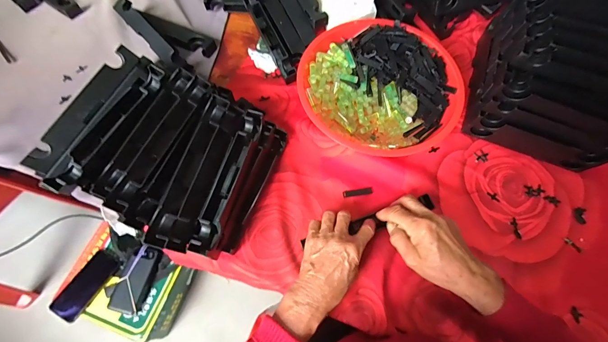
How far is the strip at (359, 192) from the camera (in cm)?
47.1
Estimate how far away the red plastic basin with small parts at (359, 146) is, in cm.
49.7
